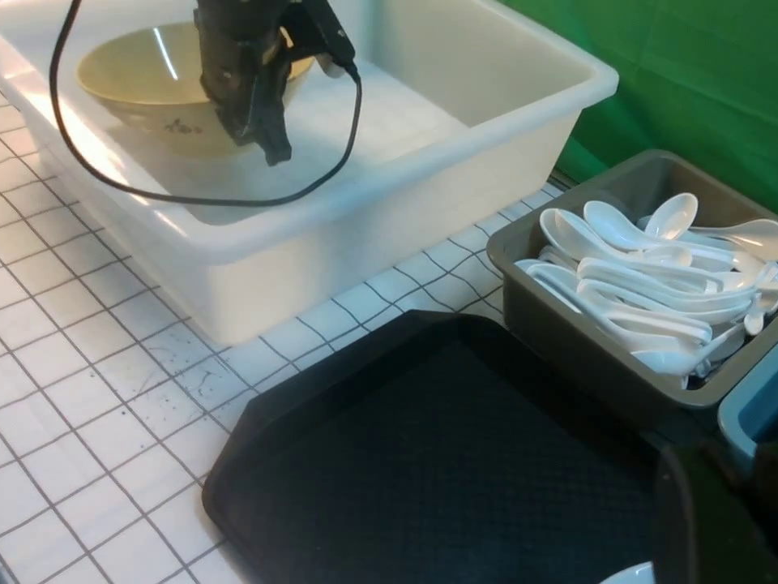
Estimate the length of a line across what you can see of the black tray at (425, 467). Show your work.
Physical size ≈ 33.8 cm
Edges: (224, 448), (650, 448)
Apparent size = 650 - 224 = 426 px
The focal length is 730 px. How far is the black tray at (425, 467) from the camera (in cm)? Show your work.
Distance = focal length * physical size / apparent size = 730 * 33.8 / 426 = 57.9 cm
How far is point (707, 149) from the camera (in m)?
0.764
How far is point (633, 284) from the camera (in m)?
0.639
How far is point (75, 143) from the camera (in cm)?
55.0
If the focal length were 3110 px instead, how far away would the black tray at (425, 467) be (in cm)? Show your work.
Distance = focal length * physical size / apparent size = 3110 * 33.8 / 426 = 246.8 cm
